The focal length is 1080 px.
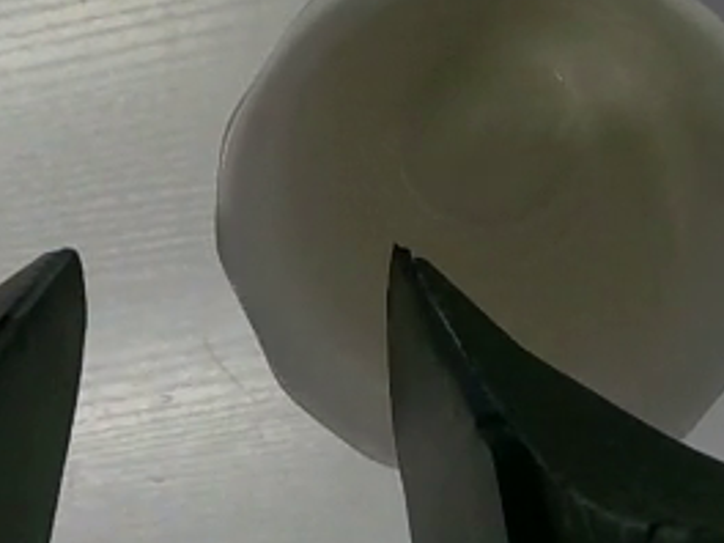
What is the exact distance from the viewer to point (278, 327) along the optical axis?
0.561 ft

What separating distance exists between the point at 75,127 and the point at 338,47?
129 mm

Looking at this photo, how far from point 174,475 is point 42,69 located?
116mm

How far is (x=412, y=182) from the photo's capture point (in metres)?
0.238

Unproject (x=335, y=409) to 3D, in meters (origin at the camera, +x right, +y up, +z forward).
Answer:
(-0.004, -0.021, 0.171)

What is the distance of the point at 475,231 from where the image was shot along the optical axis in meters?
0.240

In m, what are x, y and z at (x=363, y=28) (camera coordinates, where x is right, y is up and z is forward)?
(0.000, 0.039, 0.172)

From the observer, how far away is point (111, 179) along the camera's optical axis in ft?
0.922

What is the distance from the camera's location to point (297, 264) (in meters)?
0.175

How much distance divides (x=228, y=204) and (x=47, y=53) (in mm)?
133

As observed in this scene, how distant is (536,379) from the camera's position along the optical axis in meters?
0.102

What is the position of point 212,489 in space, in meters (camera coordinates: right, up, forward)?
(-0.041, -0.059, 0.299)

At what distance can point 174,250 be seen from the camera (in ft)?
0.932

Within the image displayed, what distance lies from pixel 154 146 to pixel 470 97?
0.291ft

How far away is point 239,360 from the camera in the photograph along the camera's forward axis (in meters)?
0.289

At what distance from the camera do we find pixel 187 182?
27.9cm

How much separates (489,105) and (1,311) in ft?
0.464

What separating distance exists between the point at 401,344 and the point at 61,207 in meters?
0.173
